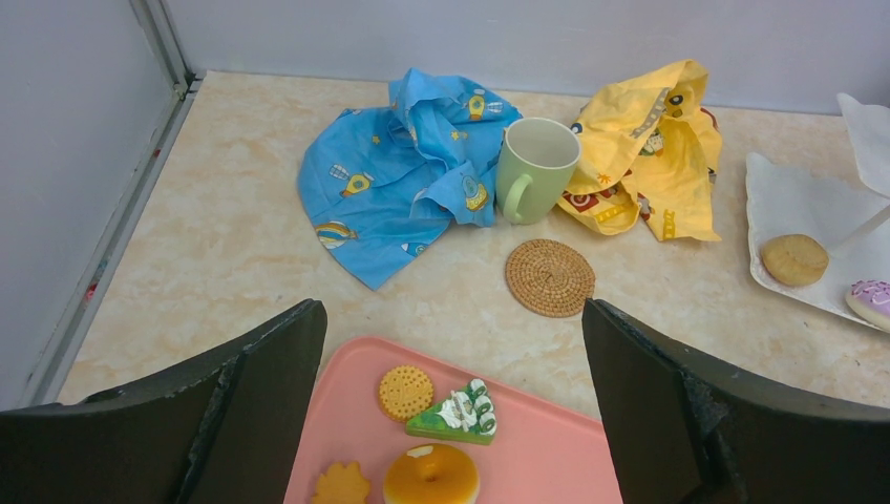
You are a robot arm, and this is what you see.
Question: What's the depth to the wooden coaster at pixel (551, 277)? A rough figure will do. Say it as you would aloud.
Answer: four hundred ninety millimetres

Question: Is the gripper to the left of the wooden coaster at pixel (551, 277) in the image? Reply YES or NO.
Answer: YES

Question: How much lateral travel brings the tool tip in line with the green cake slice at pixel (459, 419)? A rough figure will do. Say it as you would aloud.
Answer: five millimetres to the right

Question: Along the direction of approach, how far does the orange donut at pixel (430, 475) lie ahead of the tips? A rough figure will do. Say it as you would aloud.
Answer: seven millimetres

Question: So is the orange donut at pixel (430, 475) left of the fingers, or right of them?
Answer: left

